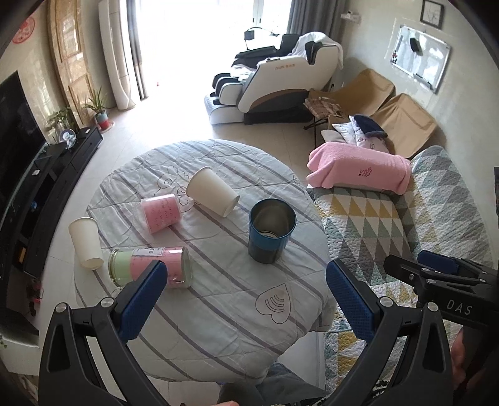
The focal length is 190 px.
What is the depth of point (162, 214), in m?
0.32
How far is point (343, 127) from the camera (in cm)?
117.6
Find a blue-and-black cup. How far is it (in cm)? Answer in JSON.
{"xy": [273, 219], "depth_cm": 30.4}
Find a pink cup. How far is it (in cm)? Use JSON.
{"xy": [162, 210], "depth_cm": 32.2}
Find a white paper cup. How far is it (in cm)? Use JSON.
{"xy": [206, 188], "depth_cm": 35.1}
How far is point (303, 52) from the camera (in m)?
1.37
